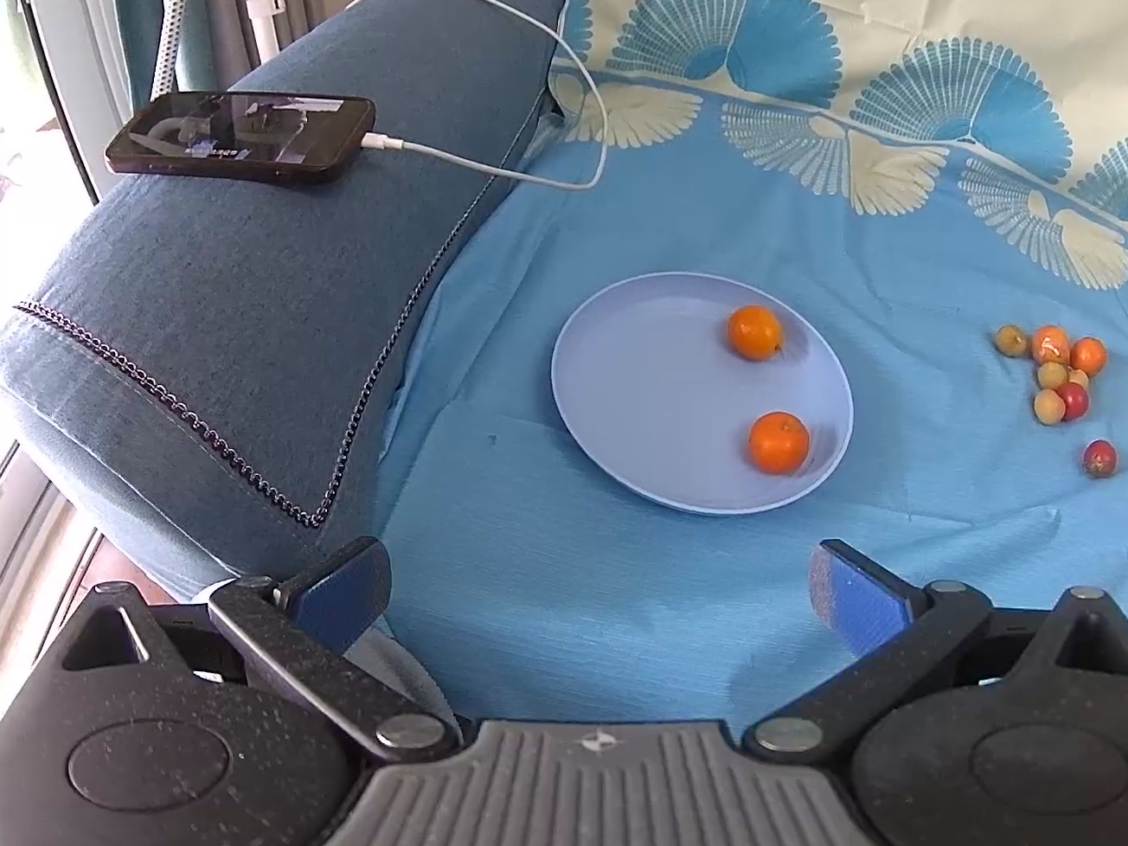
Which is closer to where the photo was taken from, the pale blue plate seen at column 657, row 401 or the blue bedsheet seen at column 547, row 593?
Closer: the blue bedsheet

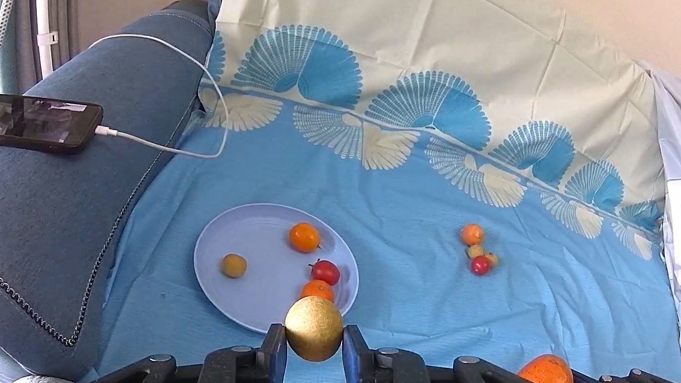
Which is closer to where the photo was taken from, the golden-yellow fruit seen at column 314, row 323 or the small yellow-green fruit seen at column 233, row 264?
Closer: the golden-yellow fruit

